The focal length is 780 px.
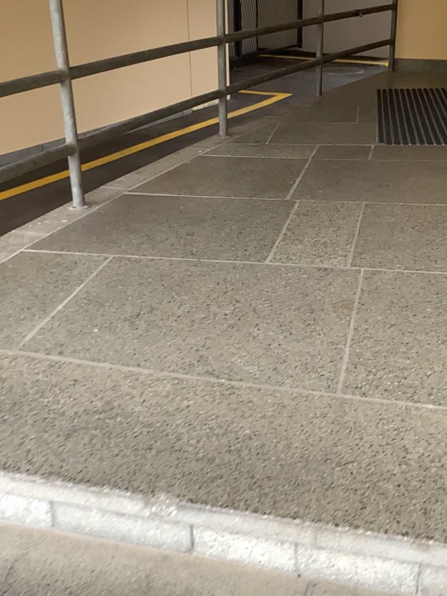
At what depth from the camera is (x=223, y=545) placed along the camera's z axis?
134 cm

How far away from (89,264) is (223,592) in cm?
126

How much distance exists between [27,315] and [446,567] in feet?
4.00

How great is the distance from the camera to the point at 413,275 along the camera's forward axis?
7.10 feet

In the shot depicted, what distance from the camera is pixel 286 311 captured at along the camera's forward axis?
1965 millimetres

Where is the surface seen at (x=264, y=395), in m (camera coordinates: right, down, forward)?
(0.08, 0.20, 1.59)

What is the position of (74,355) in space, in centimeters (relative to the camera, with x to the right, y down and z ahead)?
(-34, 13, 178)

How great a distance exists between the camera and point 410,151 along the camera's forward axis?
3.54m

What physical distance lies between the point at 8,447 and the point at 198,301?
73 cm

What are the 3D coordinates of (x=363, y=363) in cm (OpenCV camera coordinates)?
(31, 14, 170)

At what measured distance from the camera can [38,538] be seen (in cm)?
142

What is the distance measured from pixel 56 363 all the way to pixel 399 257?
42.8 inches

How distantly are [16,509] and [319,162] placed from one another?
2.31 meters

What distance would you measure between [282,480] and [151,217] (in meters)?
1.57

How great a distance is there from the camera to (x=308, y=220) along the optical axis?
2.64 m

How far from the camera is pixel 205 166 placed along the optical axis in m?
3.34

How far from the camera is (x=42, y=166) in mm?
2621

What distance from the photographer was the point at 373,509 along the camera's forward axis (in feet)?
4.11
